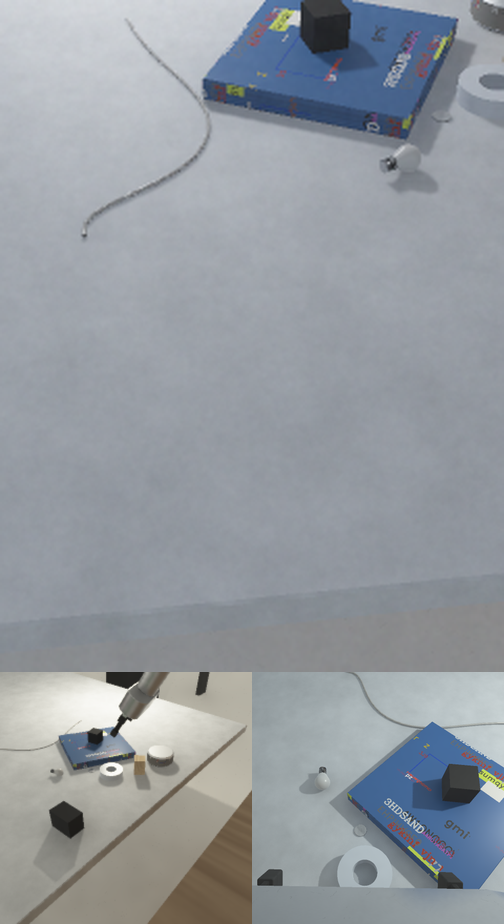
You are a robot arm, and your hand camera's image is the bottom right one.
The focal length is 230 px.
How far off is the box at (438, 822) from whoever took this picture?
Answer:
The z-distance from the camera to the box at (438, 822) is 0.326 meters.
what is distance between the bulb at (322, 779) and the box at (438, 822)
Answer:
The straight-line distance between the bulb at (322, 779) and the box at (438, 822) is 0.179 meters.
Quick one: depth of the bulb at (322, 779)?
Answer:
In camera coordinates, the bulb at (322, 779) has a depth of 0.351 meters.
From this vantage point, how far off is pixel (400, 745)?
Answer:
The estimated depth of pixel (400, 745) from the camera is 0.414 meters.
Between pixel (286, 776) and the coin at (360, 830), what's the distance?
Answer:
Straight-line distance, pixel (286, 776) to the coin at (360, 830): 0.156 meters.
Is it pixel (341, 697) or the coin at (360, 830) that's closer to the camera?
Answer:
Of pixel (341, 697) and the coin at (360, 830), the camera is closer to the coin at (360, 830).
